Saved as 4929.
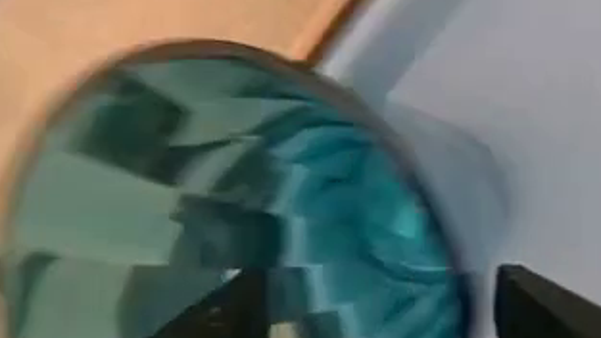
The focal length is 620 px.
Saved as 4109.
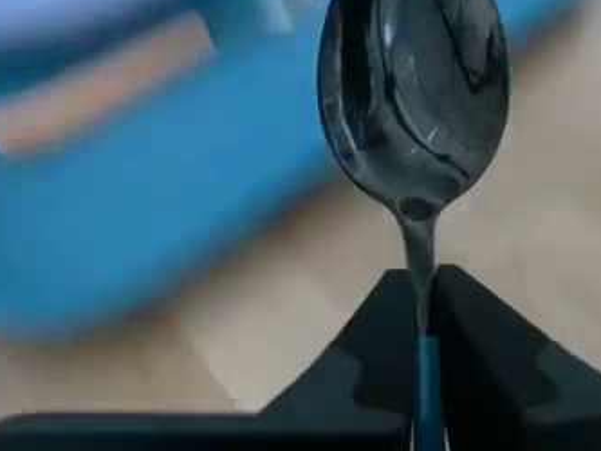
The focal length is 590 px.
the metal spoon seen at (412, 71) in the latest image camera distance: 10.4 cm
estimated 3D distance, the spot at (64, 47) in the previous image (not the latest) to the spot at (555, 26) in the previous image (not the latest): 119.2 cm
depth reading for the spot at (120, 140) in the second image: 25.4 cm
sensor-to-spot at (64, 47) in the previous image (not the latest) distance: 125.9 cm
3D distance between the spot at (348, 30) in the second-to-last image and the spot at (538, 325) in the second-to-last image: 17.9 cm
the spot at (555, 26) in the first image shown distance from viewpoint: 22.2 cm
